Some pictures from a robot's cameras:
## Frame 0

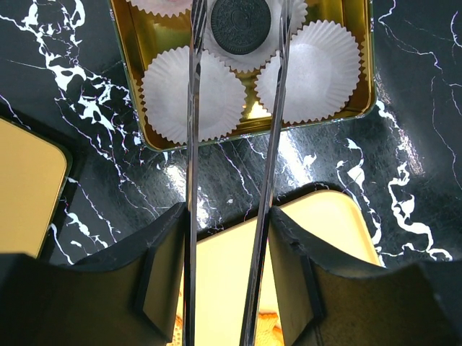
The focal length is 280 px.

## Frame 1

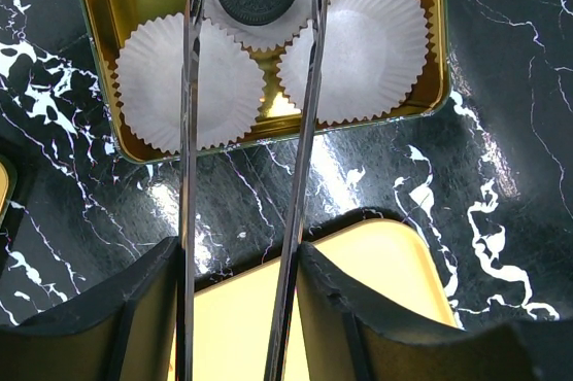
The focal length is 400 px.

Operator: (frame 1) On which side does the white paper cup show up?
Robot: Right.
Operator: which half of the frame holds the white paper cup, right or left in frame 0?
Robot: Right.
